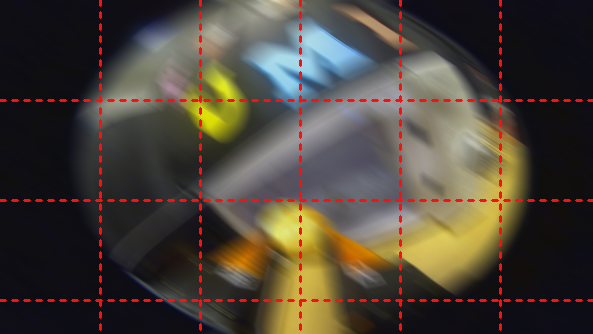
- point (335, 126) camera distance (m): 0.13
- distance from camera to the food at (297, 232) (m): 0.13
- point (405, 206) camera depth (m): 0.19
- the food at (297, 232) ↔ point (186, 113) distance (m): 0.82
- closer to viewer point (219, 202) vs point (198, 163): point (219, 202)
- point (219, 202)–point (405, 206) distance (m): 0.30
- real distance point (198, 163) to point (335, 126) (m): 0.74
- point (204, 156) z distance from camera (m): 0.61
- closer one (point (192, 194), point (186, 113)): point (186, 113)
